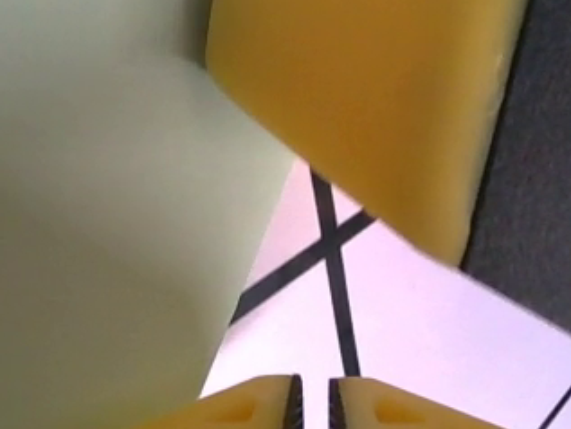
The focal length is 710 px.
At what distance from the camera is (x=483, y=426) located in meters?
0.077

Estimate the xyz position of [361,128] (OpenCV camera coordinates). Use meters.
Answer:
(0.008, -0.009, 0.072)

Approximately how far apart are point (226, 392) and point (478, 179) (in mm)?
40

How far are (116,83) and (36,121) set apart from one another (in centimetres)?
1.0

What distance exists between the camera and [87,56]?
3.16 inches

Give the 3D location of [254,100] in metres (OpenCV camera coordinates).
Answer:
(-0.003, -0.013, 0.082)

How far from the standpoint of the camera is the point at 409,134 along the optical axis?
0.224 ft

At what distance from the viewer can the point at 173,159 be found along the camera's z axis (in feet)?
0.303

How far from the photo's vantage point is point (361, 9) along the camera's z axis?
69 mm

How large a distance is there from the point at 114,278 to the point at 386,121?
0.041 metres

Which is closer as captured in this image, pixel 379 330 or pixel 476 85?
pixel 476 85

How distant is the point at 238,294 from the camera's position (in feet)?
0.351

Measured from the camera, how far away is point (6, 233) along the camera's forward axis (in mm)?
79

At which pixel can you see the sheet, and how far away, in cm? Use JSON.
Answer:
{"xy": [4, 217], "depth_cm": 7.9}

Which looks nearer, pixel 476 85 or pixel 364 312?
pixel 476 85

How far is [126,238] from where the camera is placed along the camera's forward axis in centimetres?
9.1

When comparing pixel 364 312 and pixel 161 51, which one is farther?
pixel 364 312
